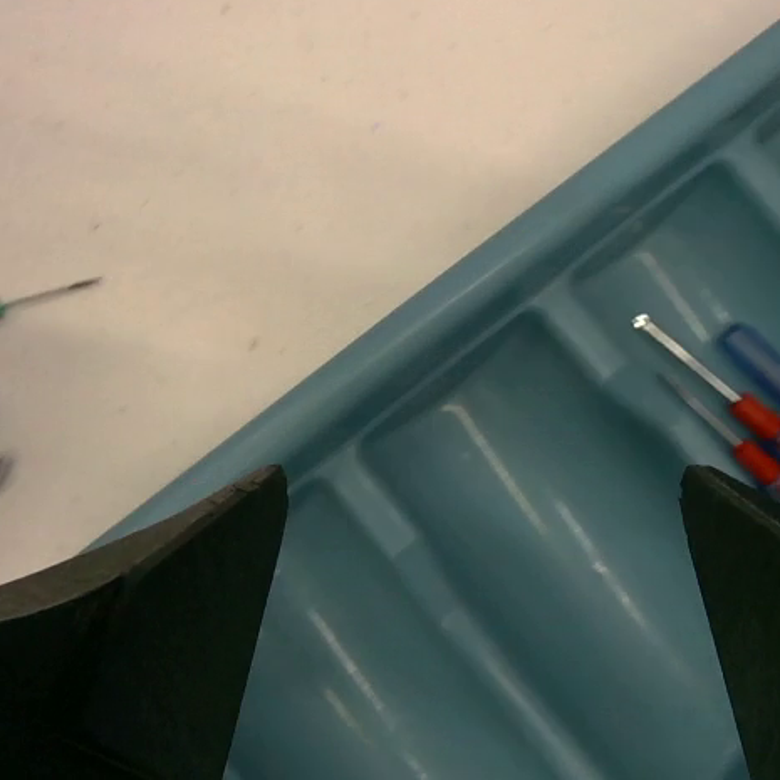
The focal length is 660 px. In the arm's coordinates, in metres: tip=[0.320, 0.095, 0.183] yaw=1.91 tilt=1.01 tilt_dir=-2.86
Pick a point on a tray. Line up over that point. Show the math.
Tray: pixel (551, 666)
Going straight down, the gripper lands at: (452, 490)
Offset right in the picture: about 0.048 m
Offset up in the picture: about -0.085 m
Picture right, in the arm's axes = (cos(yaw), sin(yaw)) = (cos(1.91), sin(1.91)) = (-0.333, 0.943)
Picture up, in the arm's axes = (-sin(yaw), cos(yaw)) = (-0.943, -0.333)
Move = offset right * picture right + offset up * picture up = 0.048 * (-0.333, 0.943) + (-0.085) * (-0.943, -0.333) = (0.064, 0.074) m
New position = tip + move = (0.320, 0.095) + (0.064, 0.074) = (0.384, 0.169) m
Distance to move = sqrt(0.064^2 + 0.074^2) = 0.098 m
Lined up before the move (within 0.02 m)? 0.098 >= 0.02, so no
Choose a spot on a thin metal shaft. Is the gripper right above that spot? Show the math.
Thin metal shaft: pixel (643, 322)
Going straight down, the gripper lands at: (452, 490)
Offset right in the picture: about 0.098 m
Offset up in the picture: about 0.084 m
Picture right, in the arm's axes = (cos(yaw), sin(yaw)) = (cos(1.91), sin(1.91)) = (-0.333, 0.943)
Picture up, in the arm's axes = (-sin(yaw), cos(yaw)) = (-0.943, -0.333)
Move = offset right * picture right + offset up * picture up = 0.098 * (-0.333, 0.943) + 0.084 * (-0.943, -0.333) = (-0.112, 0.064) m
New position = tip + move = (0.320, 0.095) + (-0.112, 0.064) = (0.208, 0.159) m
Distance to move = sqrt((-0.112)^2 + 0.064^2) = 0.129 m
Lined up (within 0.02 m)? 0.129 >= 0.02, so no
